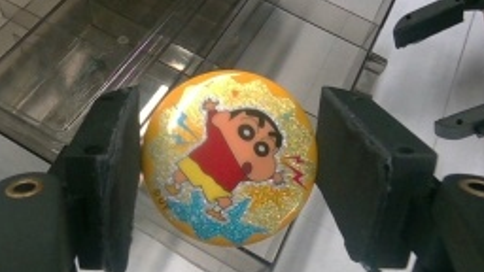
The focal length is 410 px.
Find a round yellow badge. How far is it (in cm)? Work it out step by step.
Pixel: (227, 161)
Opposite edges: (142, 157), (316, 157)
Span in the image = 316 − 142 = 174 px
Actual span ≈ 4.1 cm
Distance = focal length × actual span ÷ span in the image = 410 × 4.1 ÷ 174 = 9.7 cm
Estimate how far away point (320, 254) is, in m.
0.240
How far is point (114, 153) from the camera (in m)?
0.079
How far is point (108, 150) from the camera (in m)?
0.078
